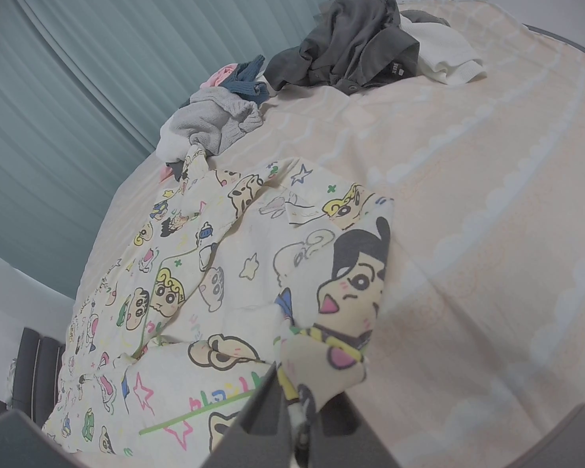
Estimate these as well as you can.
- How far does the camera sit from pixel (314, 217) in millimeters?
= 143
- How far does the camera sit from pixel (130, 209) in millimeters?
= 511
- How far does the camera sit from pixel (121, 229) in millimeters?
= 455
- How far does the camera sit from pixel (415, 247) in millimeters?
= 114
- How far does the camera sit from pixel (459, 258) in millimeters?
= 99
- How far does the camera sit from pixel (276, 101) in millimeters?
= 432
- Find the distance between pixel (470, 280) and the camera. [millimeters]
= 89
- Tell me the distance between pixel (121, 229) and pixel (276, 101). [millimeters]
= 514
